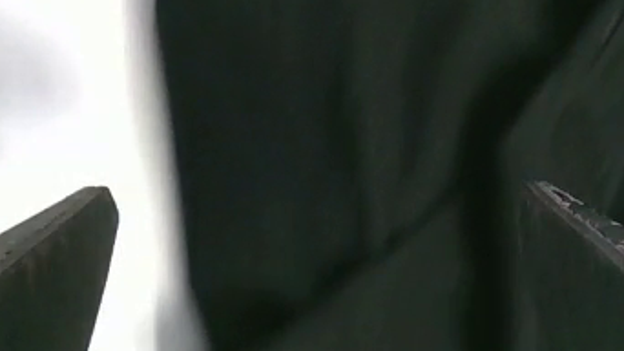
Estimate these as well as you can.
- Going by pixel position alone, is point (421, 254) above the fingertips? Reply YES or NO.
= NO
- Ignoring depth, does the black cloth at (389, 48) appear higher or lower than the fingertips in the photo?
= higher
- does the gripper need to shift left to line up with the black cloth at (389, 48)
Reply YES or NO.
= NO
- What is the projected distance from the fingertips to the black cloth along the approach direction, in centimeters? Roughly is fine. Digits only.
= 6
